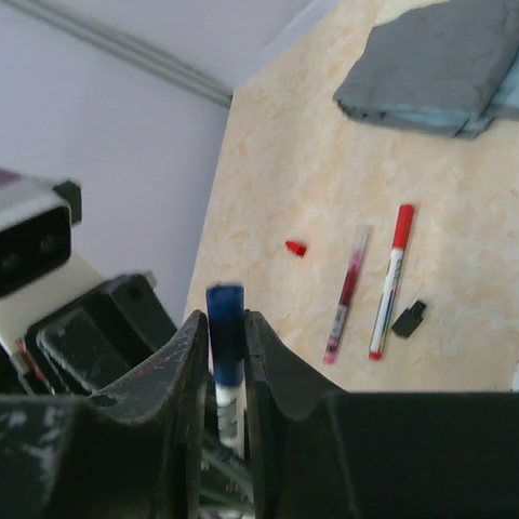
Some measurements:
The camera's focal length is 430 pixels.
Query: Which side of the red-capped pen at (389, 281) needs a block so the red cap at (295, 248) can't slide sideways into it, left or right, from the camera's view?
Result: left
Query: If the red cap at (295, 248) were spun around to face directly away from the red-capped pen at (389, 281), which side of the picture would it be facing, right or left?
Result: left
Query: If a marble started at the black cap at (409, 319) and rolled straight toward the left edge of the photo, would it cross the photo's centre line?
Result: yes
Query: To slide the pinkish pen at (347, 294) away from the centre of the photo, which side of it should you push on, right or left?
Result: left
Query: Is the pinkish pen at (347, 294)'s pixel x-coordinate greater than half the image width?
Result: yes
